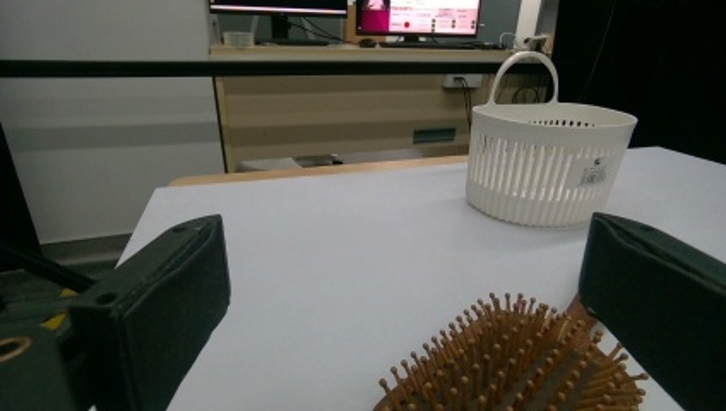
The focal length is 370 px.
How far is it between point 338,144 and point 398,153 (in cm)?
28.2

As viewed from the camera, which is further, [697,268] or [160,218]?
[160,218]

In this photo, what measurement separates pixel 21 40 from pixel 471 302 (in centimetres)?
145.5

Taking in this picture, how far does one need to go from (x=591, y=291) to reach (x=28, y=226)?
1578mm

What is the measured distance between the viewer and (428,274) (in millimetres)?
287

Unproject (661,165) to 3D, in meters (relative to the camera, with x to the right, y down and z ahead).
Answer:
(0.455, -0.062, 0.562)

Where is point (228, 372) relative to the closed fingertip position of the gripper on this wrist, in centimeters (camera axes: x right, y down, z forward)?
(-8.3, 8.3, 8.6)

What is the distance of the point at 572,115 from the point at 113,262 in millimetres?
1551

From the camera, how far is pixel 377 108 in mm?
1549

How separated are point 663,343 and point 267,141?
1.501 meters

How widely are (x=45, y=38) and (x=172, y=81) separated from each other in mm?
341

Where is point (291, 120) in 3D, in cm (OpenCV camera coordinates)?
(-28.3, -33.5, 146.6)

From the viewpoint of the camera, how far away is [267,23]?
5.900ft

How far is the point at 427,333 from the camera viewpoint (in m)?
0.230

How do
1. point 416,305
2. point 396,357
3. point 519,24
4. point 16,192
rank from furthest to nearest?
point 519,24
point 16,192
point 416,305
point 396,357

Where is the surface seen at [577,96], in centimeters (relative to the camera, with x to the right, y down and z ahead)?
(82.2, -41.8, 141.6)

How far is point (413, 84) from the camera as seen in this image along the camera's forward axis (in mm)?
1544

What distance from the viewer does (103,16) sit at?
44.03 inches

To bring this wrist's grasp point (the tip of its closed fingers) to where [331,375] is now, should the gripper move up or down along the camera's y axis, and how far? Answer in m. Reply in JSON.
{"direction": "down", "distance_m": 0.084}

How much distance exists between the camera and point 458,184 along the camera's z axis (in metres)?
0.467

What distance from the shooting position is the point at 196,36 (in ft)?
4.006

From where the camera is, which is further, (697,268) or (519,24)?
(519,24)

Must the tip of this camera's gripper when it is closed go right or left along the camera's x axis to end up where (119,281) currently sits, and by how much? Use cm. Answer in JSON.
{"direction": "left", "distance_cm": 5.0}

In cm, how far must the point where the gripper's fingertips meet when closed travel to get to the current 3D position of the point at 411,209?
28.4

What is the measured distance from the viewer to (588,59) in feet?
4.509

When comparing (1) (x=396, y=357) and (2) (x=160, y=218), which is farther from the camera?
(2) (x=160, y=218)

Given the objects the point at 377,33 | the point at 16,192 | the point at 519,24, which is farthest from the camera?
the point at 519,24
